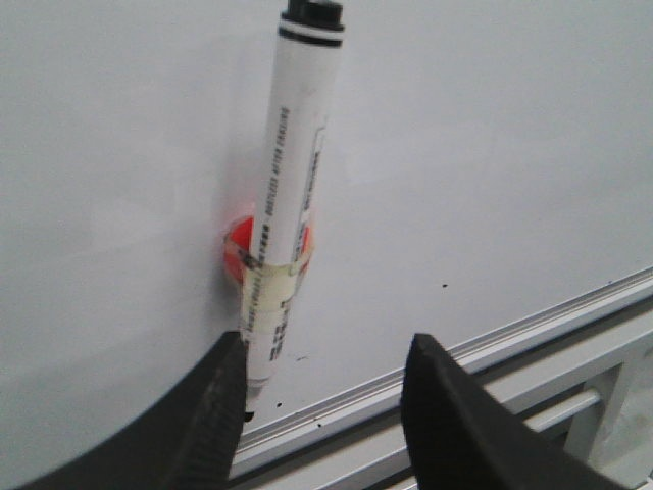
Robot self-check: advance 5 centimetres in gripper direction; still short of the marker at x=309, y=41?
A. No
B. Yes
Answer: A
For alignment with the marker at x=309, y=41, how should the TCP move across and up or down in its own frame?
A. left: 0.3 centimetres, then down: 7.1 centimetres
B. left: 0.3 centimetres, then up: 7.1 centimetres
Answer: B
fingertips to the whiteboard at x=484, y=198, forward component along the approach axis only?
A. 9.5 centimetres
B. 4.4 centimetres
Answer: A
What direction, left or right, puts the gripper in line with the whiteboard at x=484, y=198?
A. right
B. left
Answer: A
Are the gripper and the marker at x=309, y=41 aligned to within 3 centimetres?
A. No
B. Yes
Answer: A
